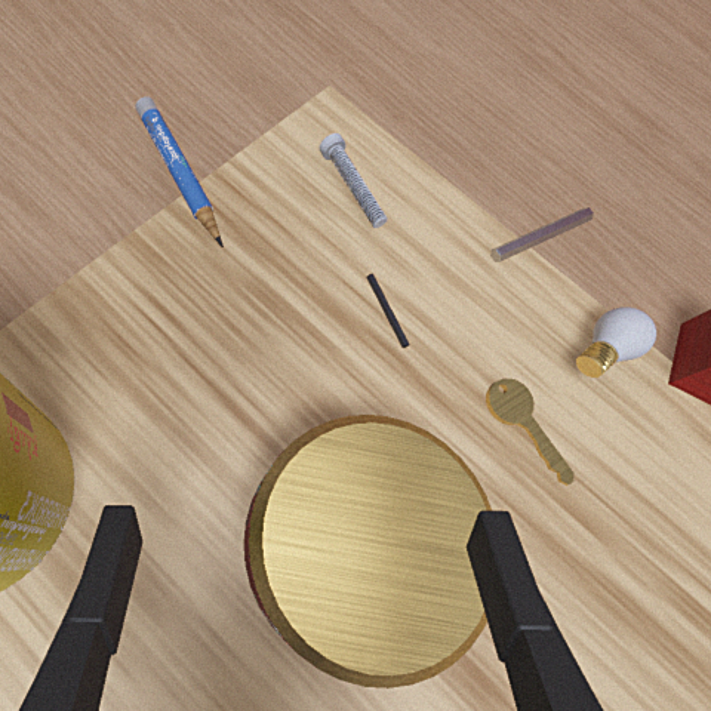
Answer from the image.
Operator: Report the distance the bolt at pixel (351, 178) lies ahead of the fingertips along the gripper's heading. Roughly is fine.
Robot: approx. 179 mm
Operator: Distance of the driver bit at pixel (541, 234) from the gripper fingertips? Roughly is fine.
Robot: approx. 206 mm
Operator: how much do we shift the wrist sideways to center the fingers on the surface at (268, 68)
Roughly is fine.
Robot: left by 15 mm
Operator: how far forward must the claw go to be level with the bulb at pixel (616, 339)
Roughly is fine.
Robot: approx. 113 mm
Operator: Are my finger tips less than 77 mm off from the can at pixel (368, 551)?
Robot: yes
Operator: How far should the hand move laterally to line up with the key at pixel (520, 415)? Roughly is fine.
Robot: right by 95 mm
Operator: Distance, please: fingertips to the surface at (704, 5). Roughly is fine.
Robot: approx. 443 mm
